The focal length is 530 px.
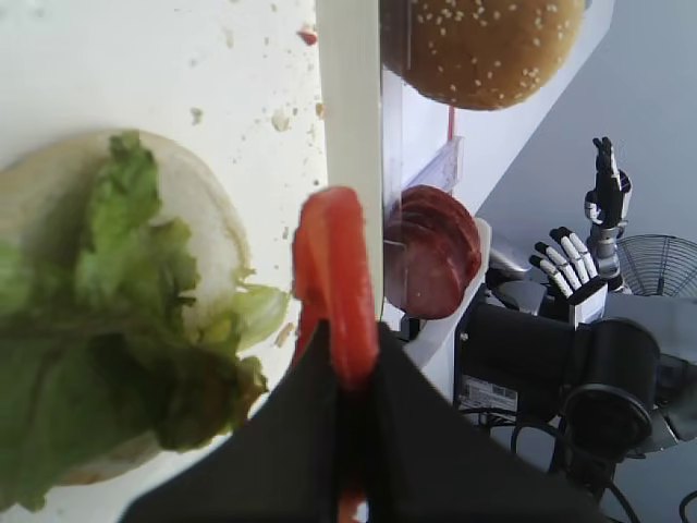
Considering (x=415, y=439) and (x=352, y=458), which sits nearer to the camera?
(x=415, y=439)

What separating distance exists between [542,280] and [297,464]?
1.185 meters

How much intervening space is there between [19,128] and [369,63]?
0.448 feet

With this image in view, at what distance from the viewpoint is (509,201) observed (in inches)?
75.97

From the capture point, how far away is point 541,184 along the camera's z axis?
1.839 metres

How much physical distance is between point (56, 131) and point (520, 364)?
1.326 feet

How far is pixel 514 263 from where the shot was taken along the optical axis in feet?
3.917

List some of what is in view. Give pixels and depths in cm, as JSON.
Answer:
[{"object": "tomato slice", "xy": [335, 278], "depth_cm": 9.6}]

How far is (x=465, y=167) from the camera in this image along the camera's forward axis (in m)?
0.466

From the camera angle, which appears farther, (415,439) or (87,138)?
(87,138)

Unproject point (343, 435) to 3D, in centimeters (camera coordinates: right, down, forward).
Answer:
(-0.1, 3.6, 9.7)

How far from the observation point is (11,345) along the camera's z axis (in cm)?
10.0

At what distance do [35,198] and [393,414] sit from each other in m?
0.082

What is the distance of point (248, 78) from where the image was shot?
183mm

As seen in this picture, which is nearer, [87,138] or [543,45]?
[87,138]

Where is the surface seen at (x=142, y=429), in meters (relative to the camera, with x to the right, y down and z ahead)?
(-0.048, 0.044, 0.123)

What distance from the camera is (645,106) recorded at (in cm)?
153.5

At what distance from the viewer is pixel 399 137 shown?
0.795 ft
